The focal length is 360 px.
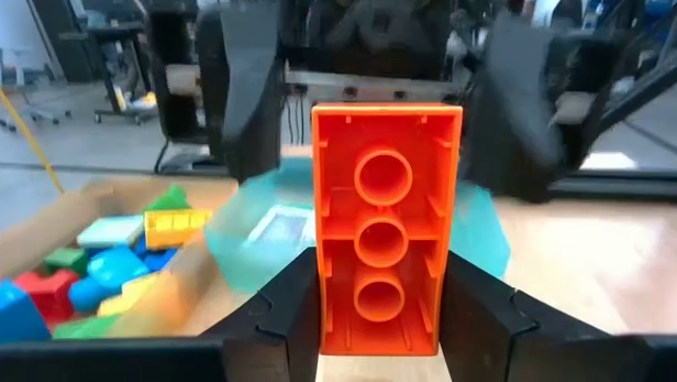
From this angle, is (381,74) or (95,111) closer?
(381,74)

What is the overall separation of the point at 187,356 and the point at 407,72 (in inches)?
5.24

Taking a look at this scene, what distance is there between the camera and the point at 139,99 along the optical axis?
395.6 cm

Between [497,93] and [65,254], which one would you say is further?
[65,254]

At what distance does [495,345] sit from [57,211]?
1.465 feet

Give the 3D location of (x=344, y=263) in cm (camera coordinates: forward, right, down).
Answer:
(9.4, 0.2, 1.9)

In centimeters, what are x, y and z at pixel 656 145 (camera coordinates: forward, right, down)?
(259.0, 233.4, -33.0)

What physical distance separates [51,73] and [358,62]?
220.87 inches

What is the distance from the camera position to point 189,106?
15.9cm

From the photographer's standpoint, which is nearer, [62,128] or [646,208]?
[646,208]

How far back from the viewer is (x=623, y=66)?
0.429 ft

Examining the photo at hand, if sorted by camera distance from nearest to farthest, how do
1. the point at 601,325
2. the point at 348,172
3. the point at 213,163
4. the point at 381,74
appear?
1. the point at 348,172
2. the point at 381,74
3. the point at 601,325
4. the point at 213,163

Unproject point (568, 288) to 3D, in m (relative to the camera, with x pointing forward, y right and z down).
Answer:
(0.311, 0.204, 0.087)

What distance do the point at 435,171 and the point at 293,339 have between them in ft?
0.159

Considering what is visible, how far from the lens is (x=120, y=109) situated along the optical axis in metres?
3.710

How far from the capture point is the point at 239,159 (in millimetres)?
81

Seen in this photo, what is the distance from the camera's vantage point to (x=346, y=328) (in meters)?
0.096

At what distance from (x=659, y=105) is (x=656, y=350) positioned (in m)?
4.567

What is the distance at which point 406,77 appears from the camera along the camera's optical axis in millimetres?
144

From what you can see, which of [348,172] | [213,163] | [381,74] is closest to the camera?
[348,172]

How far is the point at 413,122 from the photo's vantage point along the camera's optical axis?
8.2 cm

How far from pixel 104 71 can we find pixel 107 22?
48.6 cm

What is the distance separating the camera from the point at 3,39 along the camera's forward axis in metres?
3.821
